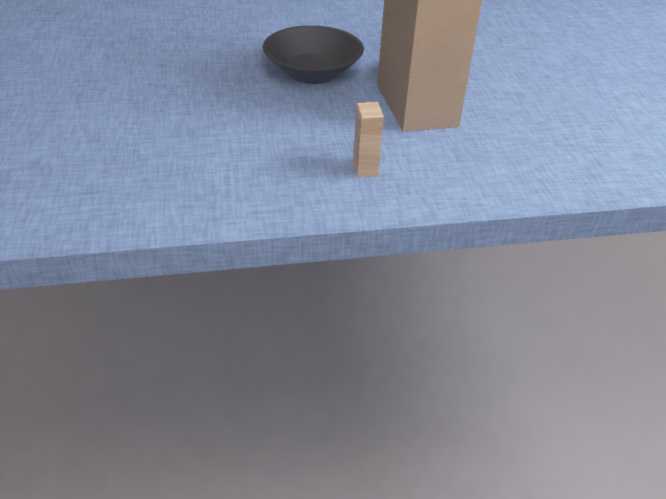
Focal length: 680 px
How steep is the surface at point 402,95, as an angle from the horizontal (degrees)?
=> 89
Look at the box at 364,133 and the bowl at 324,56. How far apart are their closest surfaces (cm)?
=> 11
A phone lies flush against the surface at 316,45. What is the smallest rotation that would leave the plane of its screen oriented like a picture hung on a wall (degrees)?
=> 44
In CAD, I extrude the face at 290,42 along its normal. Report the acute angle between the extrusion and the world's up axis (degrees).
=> 47
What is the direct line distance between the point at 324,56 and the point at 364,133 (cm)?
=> 20
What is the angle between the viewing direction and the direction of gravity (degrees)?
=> 48
